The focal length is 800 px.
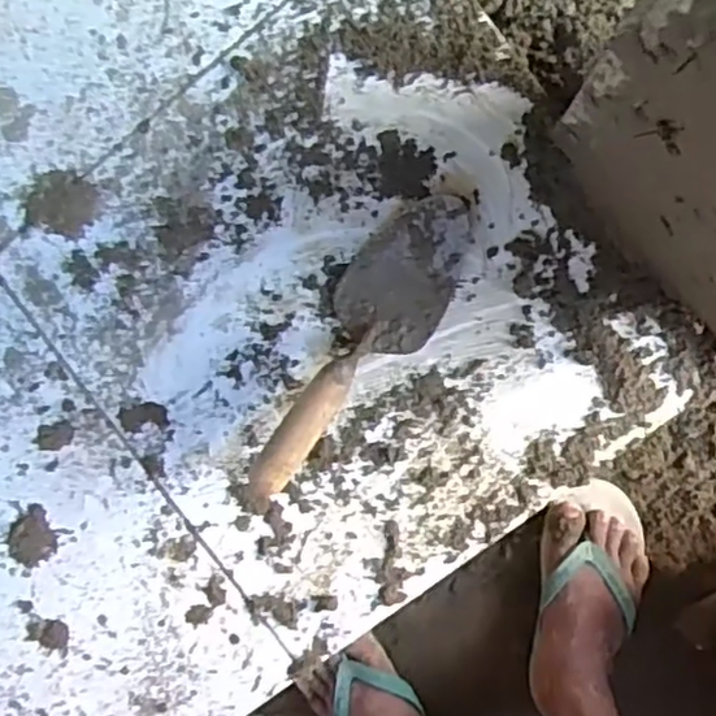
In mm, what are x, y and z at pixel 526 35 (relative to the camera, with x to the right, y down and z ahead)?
(152, -289, 711)

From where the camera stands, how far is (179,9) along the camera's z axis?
71.1 cm

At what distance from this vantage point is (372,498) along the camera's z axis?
0.741 meters

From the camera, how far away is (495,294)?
707mm

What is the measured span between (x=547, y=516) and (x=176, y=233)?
50.1cm

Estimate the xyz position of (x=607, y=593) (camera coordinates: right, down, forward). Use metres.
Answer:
(0.267, 0.251, 0.859)

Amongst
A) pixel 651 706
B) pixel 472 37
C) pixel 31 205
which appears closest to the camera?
pixel 472 37

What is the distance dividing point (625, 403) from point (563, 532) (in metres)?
0.225

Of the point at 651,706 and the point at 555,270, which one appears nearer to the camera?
the point at 555,270

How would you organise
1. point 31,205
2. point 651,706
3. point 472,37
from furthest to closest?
point 651,706 > point 31,205 > point 472,37

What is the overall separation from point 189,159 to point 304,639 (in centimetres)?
46.3

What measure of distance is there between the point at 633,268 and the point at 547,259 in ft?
0.235

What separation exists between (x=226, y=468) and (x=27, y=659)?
0.287 meters

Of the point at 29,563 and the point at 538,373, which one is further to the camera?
the point at 29,563

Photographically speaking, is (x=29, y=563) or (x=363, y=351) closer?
(x=363, y=351)

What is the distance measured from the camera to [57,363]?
0.763m

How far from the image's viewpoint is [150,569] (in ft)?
2.560

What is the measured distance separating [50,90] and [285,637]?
0.556 m

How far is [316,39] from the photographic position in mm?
699

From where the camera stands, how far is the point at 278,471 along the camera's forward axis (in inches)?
26.31

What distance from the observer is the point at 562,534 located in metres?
0.872

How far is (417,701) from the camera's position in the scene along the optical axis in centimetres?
93.8

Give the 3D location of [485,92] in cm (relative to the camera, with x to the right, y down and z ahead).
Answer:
(11.0, -23.0, 68.7)
